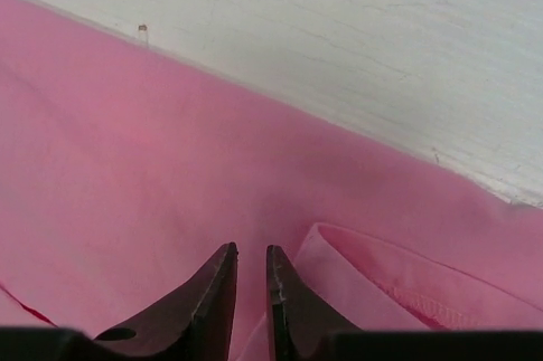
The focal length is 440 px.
### How big is the gap between the gripper tips and the pink cloth near (85, 165)? Answer in metres.
0.093

